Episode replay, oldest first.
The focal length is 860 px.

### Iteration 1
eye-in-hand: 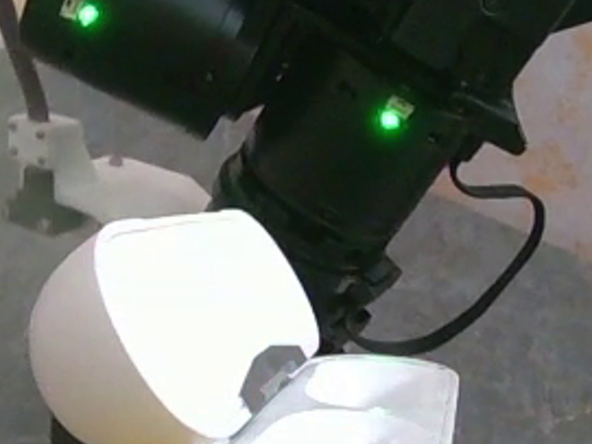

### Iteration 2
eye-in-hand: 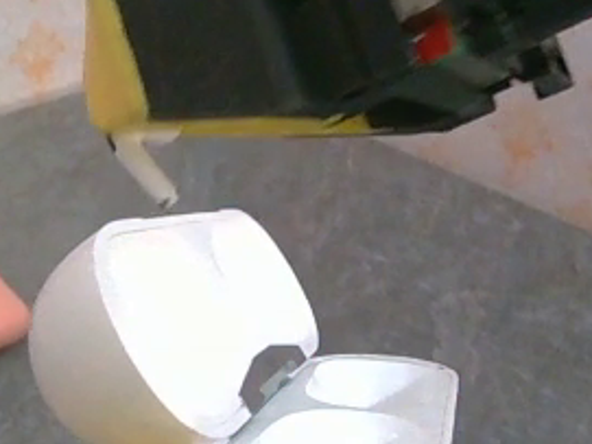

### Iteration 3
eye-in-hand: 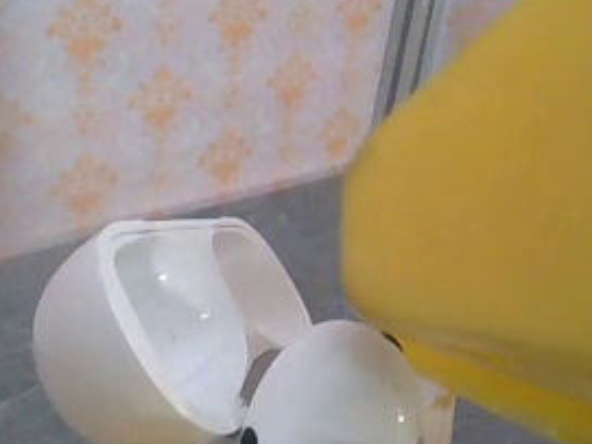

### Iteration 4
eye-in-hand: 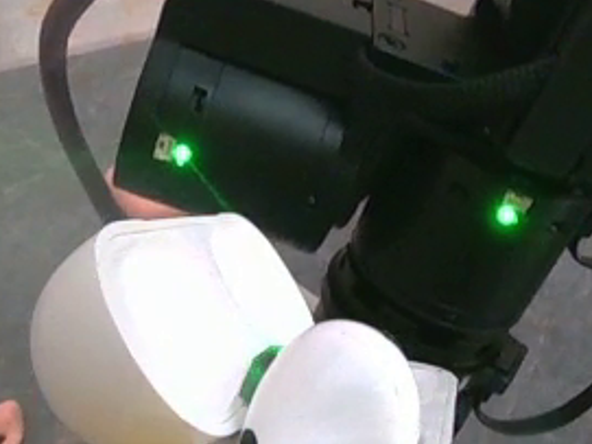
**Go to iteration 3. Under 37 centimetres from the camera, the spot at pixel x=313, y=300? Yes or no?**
no

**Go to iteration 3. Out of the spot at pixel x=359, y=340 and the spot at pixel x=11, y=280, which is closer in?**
the spot at pixel x=359, y=340

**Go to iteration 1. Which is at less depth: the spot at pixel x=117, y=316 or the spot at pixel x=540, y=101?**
the spot at pixel x=117, y=316

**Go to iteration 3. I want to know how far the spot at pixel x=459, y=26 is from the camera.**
82.6 centimetres

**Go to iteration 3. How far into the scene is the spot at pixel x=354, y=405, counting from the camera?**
7.0 centimetres

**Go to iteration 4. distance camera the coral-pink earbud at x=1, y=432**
37.3 centimetres

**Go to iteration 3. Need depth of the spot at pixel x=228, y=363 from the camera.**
7.8 centimetres

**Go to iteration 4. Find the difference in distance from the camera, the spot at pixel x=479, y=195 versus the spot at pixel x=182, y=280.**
14.2 centimetres

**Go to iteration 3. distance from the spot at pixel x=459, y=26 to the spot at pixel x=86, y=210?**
39.3 centimetres

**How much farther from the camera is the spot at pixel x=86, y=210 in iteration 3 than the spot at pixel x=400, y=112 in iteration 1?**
45.3 centimetres

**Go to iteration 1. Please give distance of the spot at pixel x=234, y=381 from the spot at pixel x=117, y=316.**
1.8 centimetres

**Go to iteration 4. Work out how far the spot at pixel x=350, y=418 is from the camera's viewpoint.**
7.0 centimetres

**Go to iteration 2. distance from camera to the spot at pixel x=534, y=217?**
68.7 centimetres

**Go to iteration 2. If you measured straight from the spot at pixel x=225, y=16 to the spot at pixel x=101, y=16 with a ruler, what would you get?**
3.3 centimetres

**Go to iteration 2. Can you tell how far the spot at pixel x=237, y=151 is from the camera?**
71.0 centimetres

